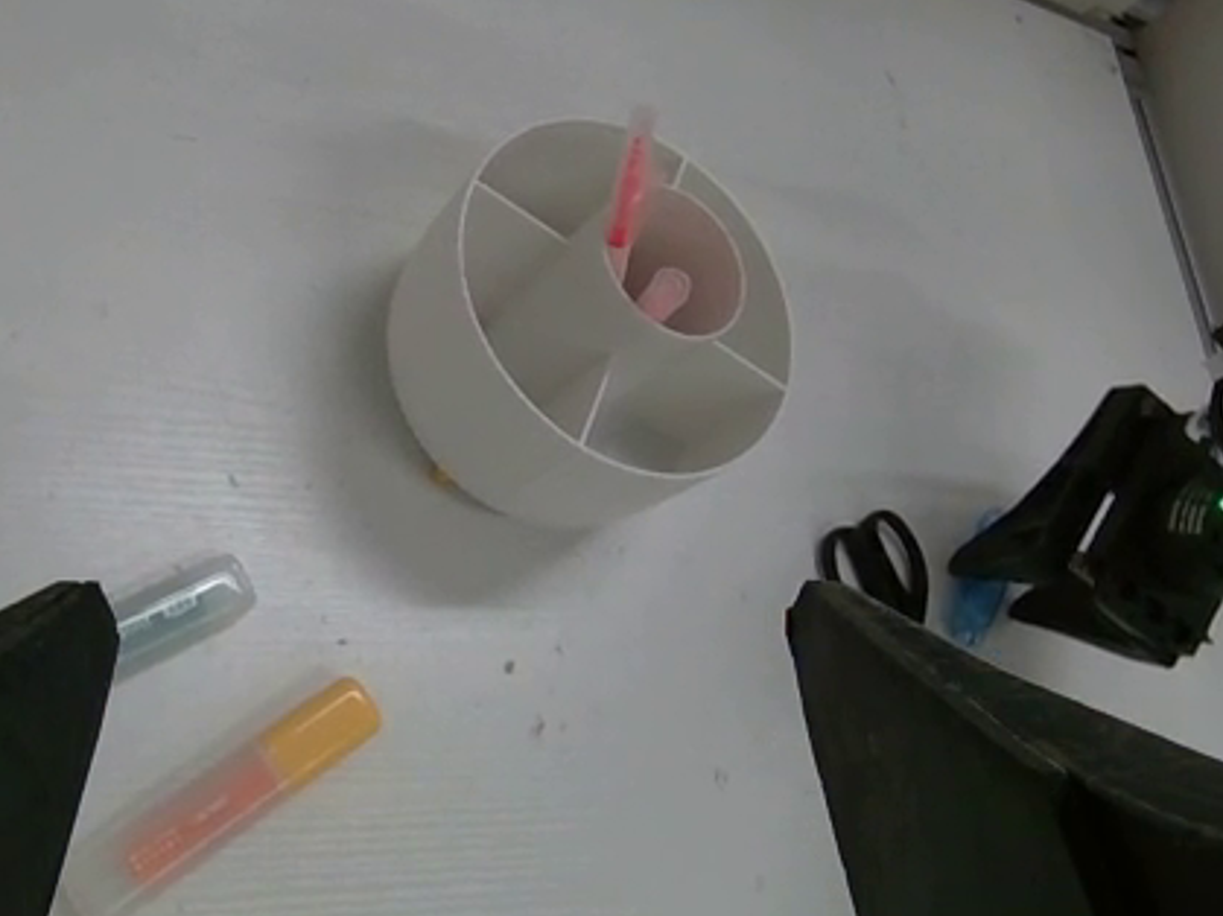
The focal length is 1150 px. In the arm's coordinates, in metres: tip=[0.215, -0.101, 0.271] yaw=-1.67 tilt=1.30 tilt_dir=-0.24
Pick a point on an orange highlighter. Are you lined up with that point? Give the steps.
Orange highlighter: pixel (167, 829)
Going straight down, the gripper lands at: (117, 805)
Gap right in the picture ≈ 0.015 m
Gap up in the picture ≈ -0.009 m
Picture right, in the arm's axes = (cos(yaw), sin(yaw)) = (cos(-1.67), sin(-1.67)) = (-0.099, -0.995)
Picture up, in the arm's axes = (-sin(yaw), cos(yaw)) = (0.995, -0.099)
Move = gap right × picture right + gap up × picture up = 0.015 × (-0.099, -0.995) + (-0.009) × (0.995, -0.099) = (-0.010, -0.014) m
New position = tip + move = (0.215, -0.101) + (-0.010, -0.014) = (0.205, -0.115) m
Length of the move = √((-0.010)² + (-0.014)²) = 0.017 m
Lined up (within 0.02 m)? 0.017 < 0.02, so yes
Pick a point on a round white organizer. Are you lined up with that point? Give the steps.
Round white organizer: pixel (576, 412)
Going straight down, the gripper lands at: (117, 805)
Gap right in the picture ≈ 0.131 m
Gap up in the picture ≈ 0.133 m
Picture right, in the arm's axes = (cos(yaw), sin(yaw)) = (cos(-1.67), sin(-1.67)) = (-0.099, -0.995)
Picture up, in the arm's axes = (-sin(yaw), cos(yaw)) = (0.995, -0.099)
Move = gap right × picture right + gap up × picture up = 0.131 × (-0.099, -0.995) + 0.133 × (0.995, -0.099) = (0.119, -0.144) m
New position = tip + move = (0.215, -0.101) + (0.119, -0.144) = (0.334, -0.245) m
Length of the move = √(0.119² + (-0.144)²) = 0.187 m
Lined up (within 0.02 m)? 0.187 ≥ 0.02, so no
